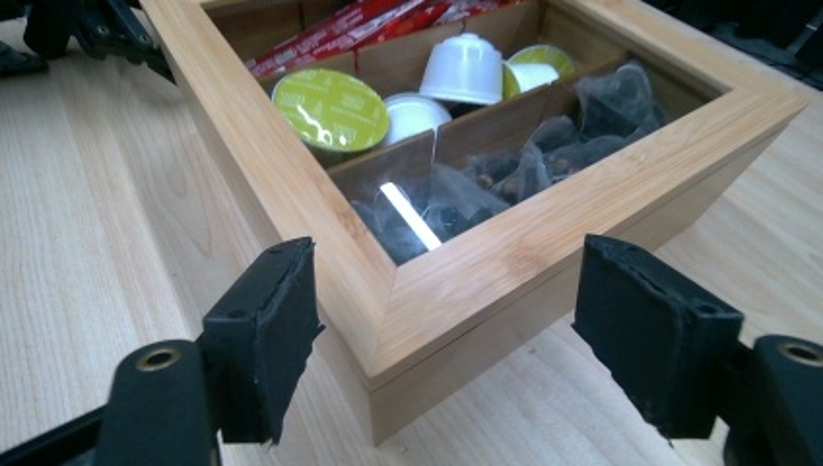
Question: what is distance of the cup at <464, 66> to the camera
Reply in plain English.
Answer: The cup at <464, 66> has a depth from the camera of 21.7 cm.

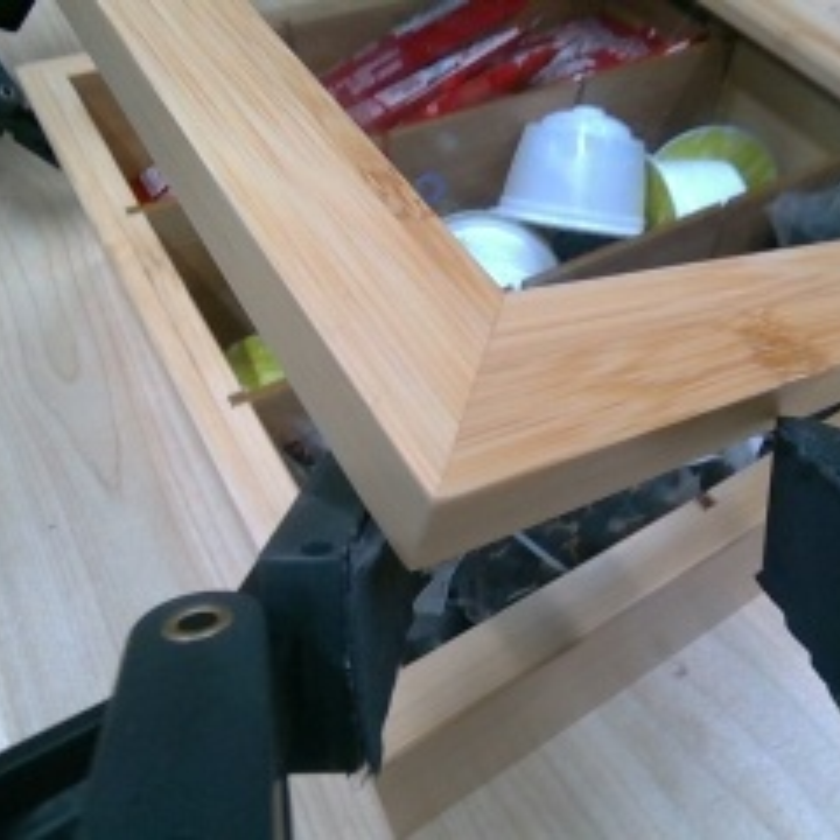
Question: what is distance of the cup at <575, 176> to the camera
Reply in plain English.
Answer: The cup at <575, 176> has a depth from the camera of 22.1 cm.

